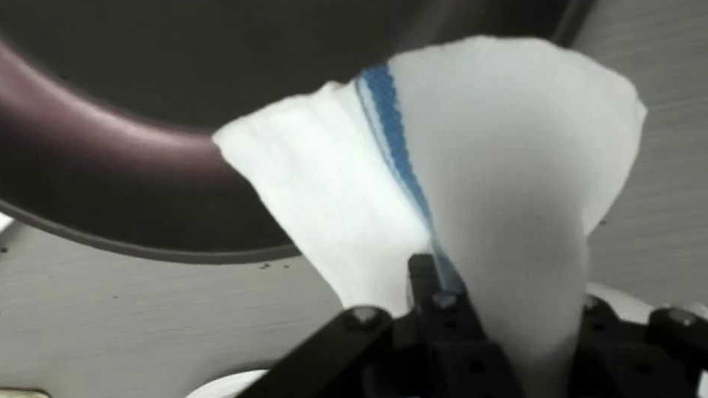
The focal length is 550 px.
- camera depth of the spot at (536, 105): 13.2 cm
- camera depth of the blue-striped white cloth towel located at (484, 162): 13.2 cm
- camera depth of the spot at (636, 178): 26.6 cm
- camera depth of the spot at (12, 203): 27.6 cm
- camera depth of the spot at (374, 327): 11.4 cm
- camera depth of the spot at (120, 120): 27.9 cm
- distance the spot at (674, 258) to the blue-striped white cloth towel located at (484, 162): 21.6 cm
